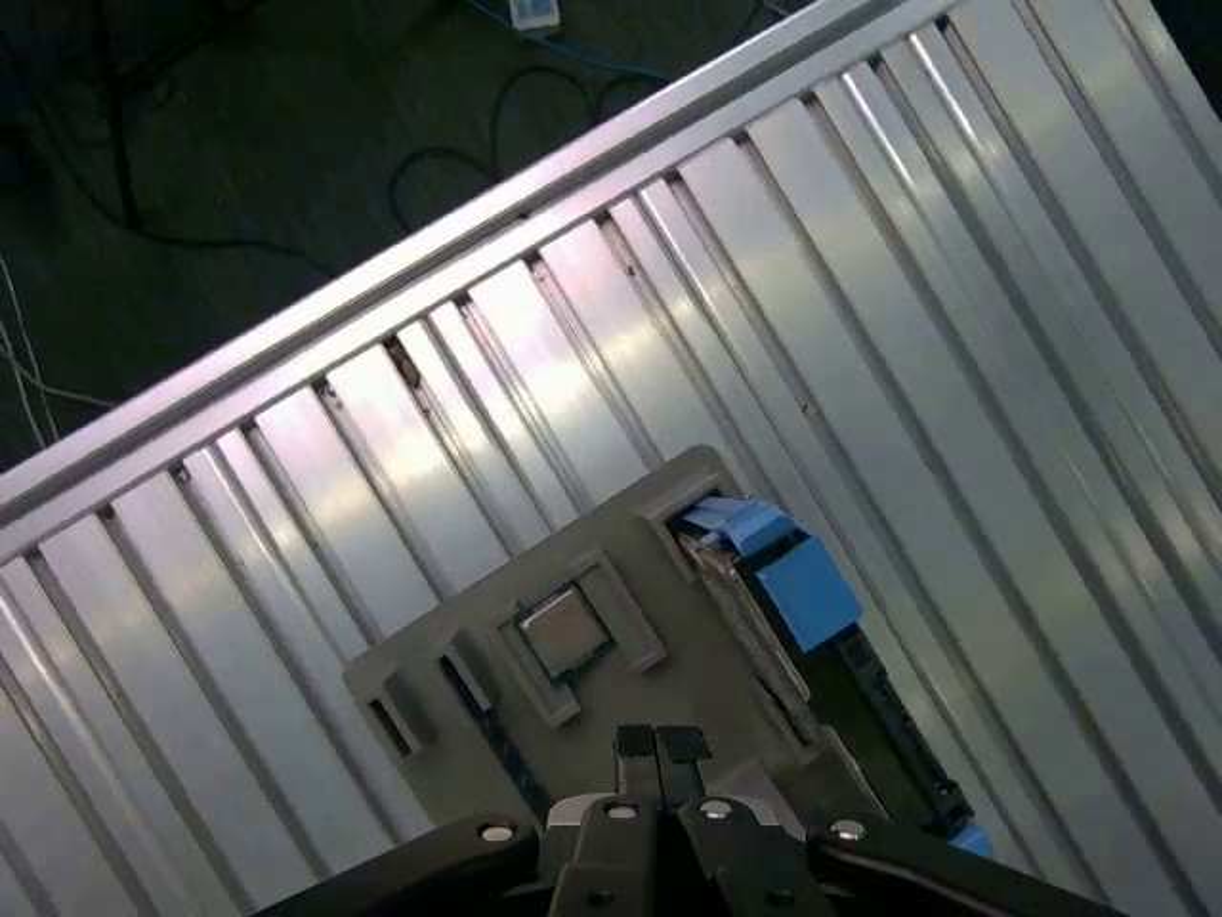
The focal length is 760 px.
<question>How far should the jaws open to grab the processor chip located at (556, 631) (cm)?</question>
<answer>3.2 cm</answer>
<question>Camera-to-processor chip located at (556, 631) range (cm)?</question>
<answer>34.9 cm</answer>
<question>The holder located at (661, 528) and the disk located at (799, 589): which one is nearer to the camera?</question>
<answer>the disk</answer>
